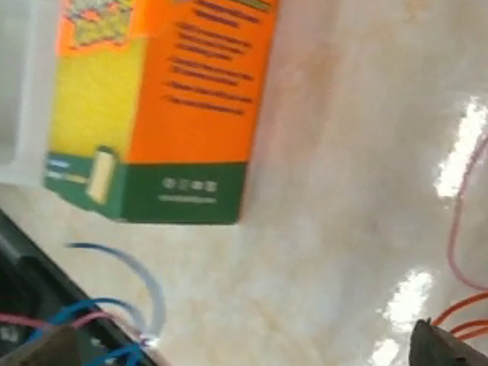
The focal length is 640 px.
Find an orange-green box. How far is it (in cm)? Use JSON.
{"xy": [171, 5], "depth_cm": 24.4}
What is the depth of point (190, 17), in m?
0.250
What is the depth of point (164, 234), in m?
0.348
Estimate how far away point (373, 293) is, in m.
0.247
